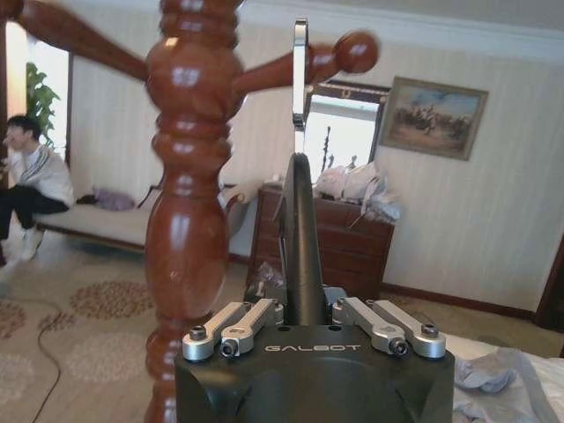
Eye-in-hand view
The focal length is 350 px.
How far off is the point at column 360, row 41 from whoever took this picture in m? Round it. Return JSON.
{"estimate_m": 0.2}
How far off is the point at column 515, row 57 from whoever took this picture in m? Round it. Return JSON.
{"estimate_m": 2.9}
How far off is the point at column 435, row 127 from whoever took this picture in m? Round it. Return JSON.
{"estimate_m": 3.1}
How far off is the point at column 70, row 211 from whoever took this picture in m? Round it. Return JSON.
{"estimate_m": 3.1}
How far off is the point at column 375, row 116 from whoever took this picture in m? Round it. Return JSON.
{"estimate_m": 3.1}
